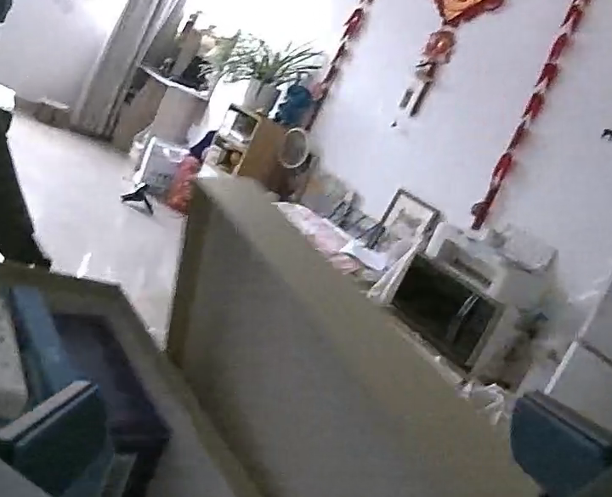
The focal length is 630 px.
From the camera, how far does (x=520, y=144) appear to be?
2481 mm

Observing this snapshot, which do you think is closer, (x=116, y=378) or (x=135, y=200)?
(x=116, y=378)

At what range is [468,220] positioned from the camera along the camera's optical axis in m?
2.614

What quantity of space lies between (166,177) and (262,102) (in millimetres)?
785

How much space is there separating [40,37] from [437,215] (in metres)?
3.265

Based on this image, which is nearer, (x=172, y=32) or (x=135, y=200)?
(x=135, y=200)

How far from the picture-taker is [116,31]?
440.0cm

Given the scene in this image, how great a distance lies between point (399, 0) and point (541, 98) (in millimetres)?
1156

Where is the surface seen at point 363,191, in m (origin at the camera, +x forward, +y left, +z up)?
(3.116, -0.283, 0.282)

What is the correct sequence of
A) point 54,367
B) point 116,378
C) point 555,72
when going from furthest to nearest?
1. point 555,72
2. point 116,378
3. point 54,367

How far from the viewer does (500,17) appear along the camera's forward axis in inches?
106.11

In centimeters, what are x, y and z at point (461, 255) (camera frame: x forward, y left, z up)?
(226.7, -56.8, -2.4)

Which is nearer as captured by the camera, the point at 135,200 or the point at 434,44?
the point at 434,44

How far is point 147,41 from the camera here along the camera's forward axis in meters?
4.593

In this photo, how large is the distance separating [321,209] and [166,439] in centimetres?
296.7

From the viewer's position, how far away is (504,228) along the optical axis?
246.3 centimetres

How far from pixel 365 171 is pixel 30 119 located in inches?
103.55

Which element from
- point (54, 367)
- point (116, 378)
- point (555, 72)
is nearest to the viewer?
point (54, 367)

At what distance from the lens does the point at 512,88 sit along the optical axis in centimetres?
256.7

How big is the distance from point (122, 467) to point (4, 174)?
2.784 ft

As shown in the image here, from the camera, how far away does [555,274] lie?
220.6 cm

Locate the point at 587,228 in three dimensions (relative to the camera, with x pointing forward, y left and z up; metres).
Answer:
(2.185, -1.041, 0.077)

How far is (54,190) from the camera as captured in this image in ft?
10.319
